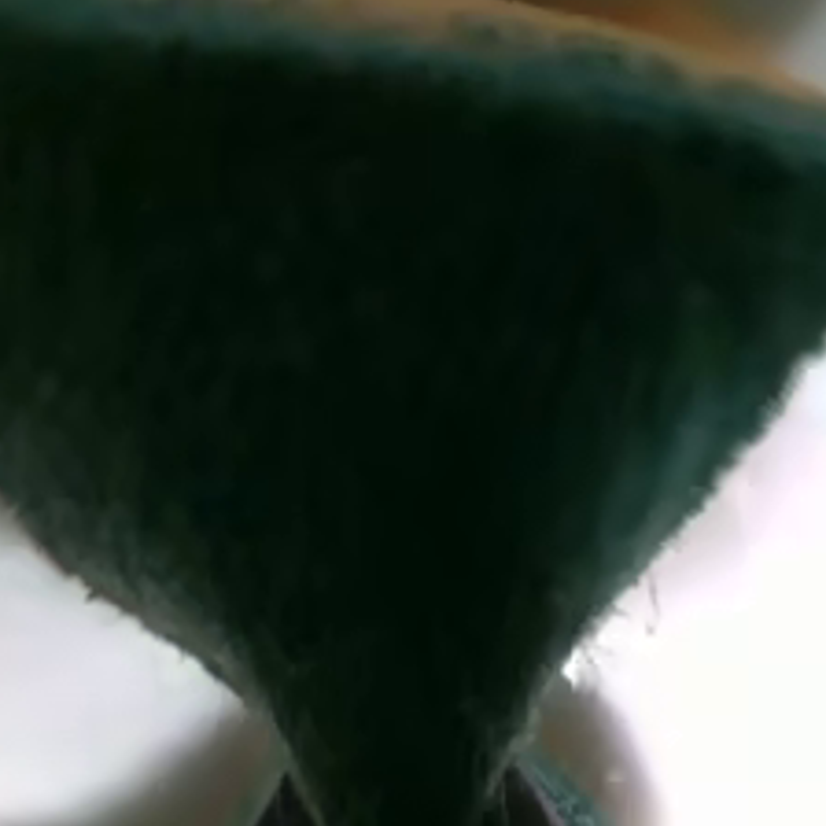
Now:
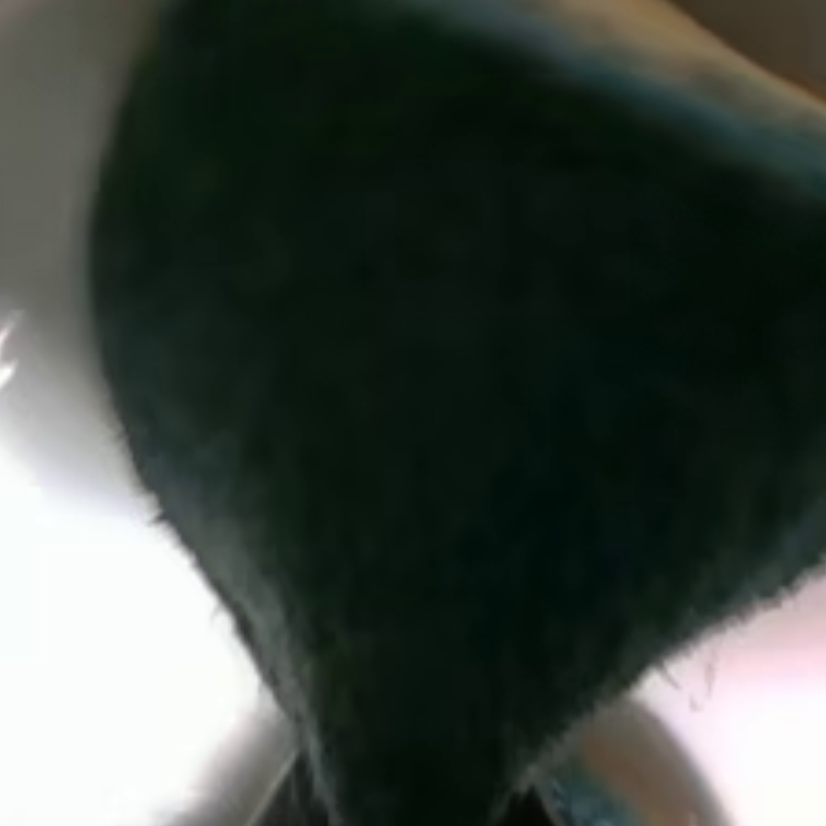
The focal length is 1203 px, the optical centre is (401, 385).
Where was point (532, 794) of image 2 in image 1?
on the gripper
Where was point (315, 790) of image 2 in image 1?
on the gripper
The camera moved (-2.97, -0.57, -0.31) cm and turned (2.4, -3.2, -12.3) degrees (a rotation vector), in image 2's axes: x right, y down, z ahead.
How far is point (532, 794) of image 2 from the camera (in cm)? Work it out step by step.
In image 1: it moves with the camera, so can't triangulate
Depth by eye ~ 8.3 cm
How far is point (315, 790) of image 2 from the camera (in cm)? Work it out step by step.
In image 1: it moves with the camera, so can't triangulate
Depth by eye ~ 8.2 cm
